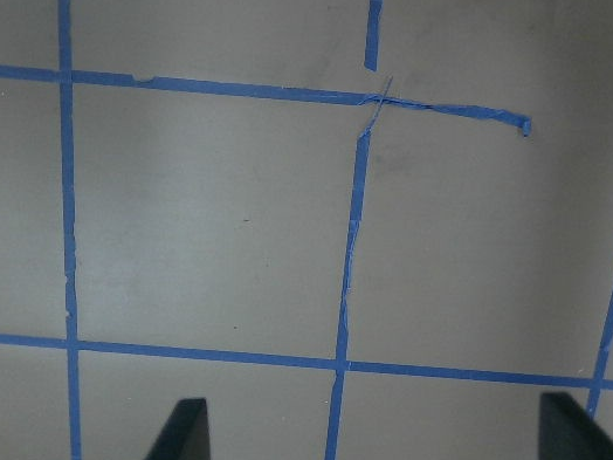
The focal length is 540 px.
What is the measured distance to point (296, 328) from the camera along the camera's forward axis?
0.494 metres

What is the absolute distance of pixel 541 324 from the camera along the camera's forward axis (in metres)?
0.480

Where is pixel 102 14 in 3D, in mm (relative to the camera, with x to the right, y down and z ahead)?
(-160, -169, 426)

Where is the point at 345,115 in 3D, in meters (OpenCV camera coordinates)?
(0.032, -0.094, 0.438)

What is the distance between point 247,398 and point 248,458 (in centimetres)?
6.5

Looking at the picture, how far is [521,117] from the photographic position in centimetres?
43.1

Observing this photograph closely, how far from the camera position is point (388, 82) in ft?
1.407

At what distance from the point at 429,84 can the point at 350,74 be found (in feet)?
0.213

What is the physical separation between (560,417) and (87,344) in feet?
1.522

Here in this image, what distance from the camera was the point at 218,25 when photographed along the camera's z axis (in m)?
0.424

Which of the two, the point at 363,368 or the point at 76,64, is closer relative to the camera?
the point at 76,64

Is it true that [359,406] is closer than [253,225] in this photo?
No

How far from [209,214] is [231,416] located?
196 millimetres

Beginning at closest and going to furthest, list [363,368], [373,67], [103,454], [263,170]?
[373,67] < [263,170] < [363,368] < [103,454]

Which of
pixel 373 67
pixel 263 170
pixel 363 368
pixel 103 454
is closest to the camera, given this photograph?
pixel 373 67

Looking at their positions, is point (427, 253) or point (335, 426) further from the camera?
point (335, 426)

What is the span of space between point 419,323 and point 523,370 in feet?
0.354

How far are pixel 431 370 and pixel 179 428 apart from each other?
0.404 metres

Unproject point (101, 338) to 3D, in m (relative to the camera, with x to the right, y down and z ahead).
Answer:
(-0.187, 0.099, 0.508)

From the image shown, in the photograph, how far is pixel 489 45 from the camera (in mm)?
416

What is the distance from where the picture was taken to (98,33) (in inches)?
16.91

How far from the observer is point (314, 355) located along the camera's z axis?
500 millimetres

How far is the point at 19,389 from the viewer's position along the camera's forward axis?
0.527 metres
